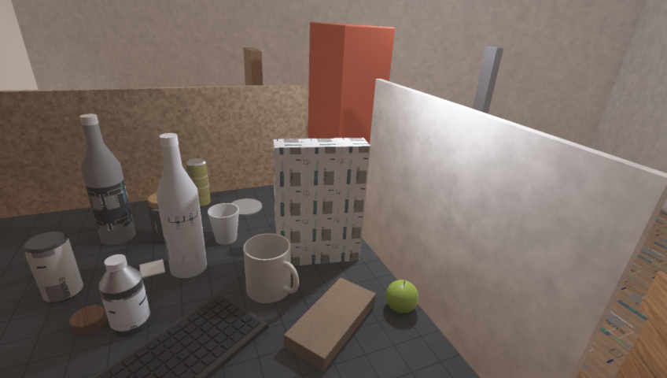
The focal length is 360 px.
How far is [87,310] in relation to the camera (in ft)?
2.085

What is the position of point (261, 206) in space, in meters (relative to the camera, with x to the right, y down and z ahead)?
(-0.211, 0.052, 1.045)

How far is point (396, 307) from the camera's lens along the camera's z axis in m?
0.674

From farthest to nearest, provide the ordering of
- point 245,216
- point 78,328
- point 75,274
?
point 245,216, point 75,274, point 78,328

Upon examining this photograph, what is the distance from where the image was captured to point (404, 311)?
0.675m

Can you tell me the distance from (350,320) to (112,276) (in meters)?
0.402

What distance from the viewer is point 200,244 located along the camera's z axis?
755 millimetres

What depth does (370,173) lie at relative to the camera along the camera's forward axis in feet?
4.301

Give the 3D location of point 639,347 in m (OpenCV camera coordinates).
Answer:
(0.944, 0.489, 1.101)

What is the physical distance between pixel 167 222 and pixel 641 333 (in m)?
1.389

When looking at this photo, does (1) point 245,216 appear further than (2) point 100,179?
Yes

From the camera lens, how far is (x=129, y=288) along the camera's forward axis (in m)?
0.584

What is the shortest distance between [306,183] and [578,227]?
1.630 ft

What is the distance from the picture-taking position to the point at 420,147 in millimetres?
1008

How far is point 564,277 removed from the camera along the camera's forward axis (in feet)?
2.142

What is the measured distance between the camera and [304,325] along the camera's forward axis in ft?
2.032

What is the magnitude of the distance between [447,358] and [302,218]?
377mm

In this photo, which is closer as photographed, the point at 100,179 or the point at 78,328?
the point at 78,328

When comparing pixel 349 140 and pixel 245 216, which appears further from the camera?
pixel 245 216

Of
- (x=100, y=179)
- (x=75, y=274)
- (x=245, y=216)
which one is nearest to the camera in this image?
(x=75, y=274)

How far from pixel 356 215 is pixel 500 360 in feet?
1.564

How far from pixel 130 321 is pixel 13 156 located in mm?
739

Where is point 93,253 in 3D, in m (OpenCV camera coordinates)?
(-0.547, 0.148, 0.816)
